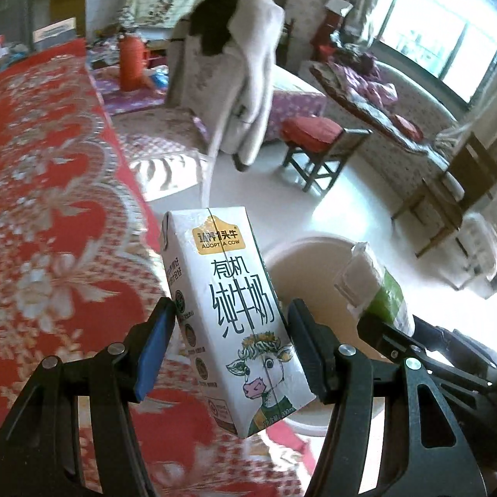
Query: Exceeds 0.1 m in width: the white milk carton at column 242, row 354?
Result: no
